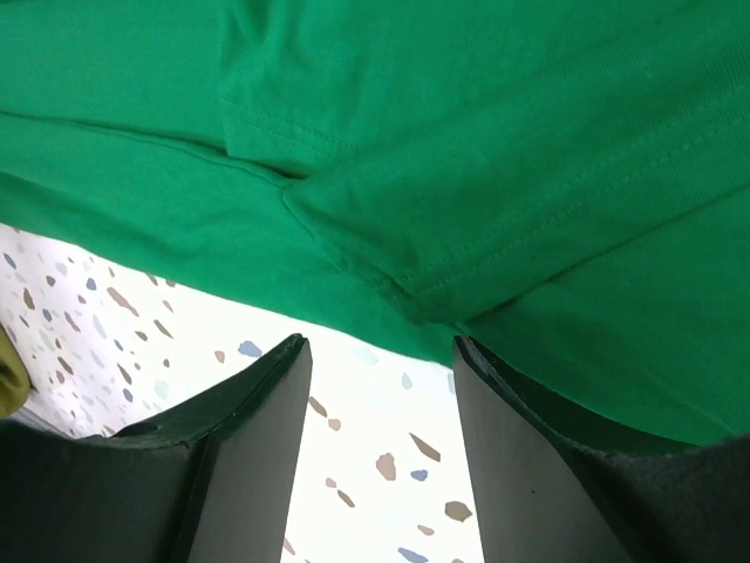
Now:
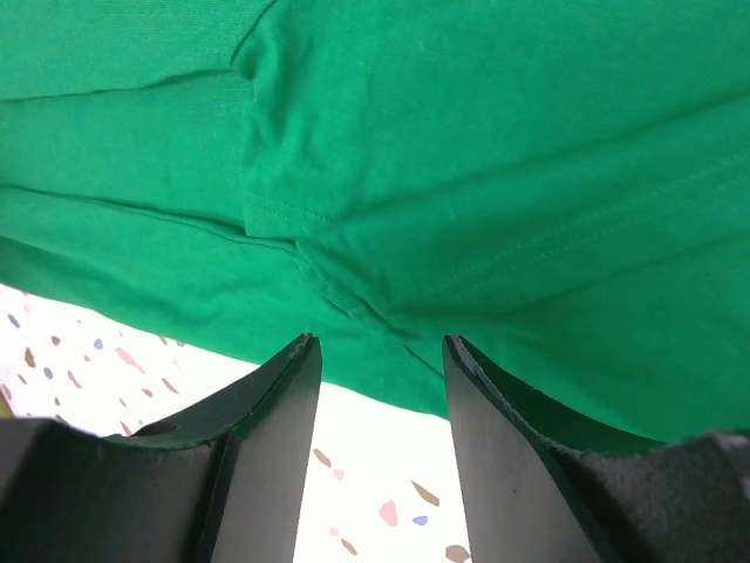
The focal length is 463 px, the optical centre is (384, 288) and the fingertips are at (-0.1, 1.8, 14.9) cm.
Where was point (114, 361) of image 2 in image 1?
[107, 303]
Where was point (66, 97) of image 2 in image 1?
out of view
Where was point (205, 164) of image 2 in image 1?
[182, 73]
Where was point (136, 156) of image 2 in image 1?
[110, 67]
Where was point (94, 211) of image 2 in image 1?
[71, 135]
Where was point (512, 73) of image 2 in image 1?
out of view
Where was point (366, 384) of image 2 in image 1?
[360, 324]
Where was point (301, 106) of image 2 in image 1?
out of view
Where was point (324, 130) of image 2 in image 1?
[311, 21]
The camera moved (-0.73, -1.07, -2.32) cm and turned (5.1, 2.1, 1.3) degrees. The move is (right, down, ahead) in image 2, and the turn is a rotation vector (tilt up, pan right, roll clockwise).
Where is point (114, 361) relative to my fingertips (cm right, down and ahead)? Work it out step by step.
In image 1: (107, 303)
Lens distortion: small
With the camera's turn undone = (107, 303) rotated by (-5.1, -2.1, -1.3) degrees = (82, 352)
Disparity in x = 82 - 114 = -32 px
Pixels from centre = 82 - 384 = -302 px
Depth = (focal length * move right - pixels from centre * move ahead) / disparity = (463 * (-0.73) - (-302) * (-2.32)) / (-32) = (-337.99 - 700.64) / (-32) = -1038.63 / (-32) = 32.5 cm
Right of the camera: about -19.2 cm
Down from the camera: about 5.2 cm
Offset = (right, down, depth) - fingertips = (-19.2, 5.2, 32.5) - (-0.1, 1.8, 14.9) = (-19.1, 3.4, 17.6) cm
Between the fingers? no
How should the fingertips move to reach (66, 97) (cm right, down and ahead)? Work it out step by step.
In image 1: out of view, so can't triangulate
Estimated depth: about 23.3 cm
Right of the camera: about -16.3 cm
Down from the camera: about -9.8 cm
Offset = (right, down, depth) - fingertips = (-16.3, -9.8, 23.3) - (-0.1, 1.8, 14.9) = (-16.2, -11.6, 8.4) cm
Between the fingers? no
